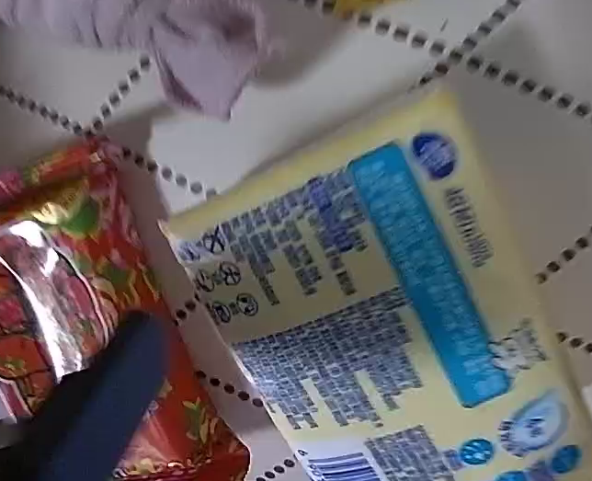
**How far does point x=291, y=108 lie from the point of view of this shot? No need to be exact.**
15 cm

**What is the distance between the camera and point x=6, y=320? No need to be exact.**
16 cm

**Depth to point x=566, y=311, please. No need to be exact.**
15 cm

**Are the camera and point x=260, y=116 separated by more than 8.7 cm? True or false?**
true

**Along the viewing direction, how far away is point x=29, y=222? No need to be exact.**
15 cm

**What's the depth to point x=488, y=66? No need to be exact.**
13 cm

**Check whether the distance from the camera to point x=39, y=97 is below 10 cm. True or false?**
false

